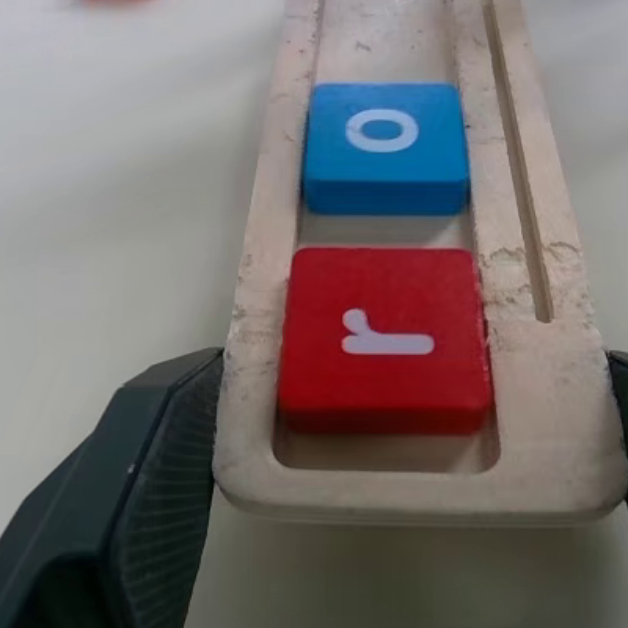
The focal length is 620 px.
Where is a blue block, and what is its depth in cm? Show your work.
Location: (387, 153)
Edges: (306, 149), (465, 149)
Apparent size = 465 - 306 = 159 px
Physical size ≈ 3.1 cm
Depth = focal length · physical size / apparent size = 620 · 3.1 / 159 = 12.1 cm
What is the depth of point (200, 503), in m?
0.08
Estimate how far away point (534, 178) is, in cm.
12.1
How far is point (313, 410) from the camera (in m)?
0.09
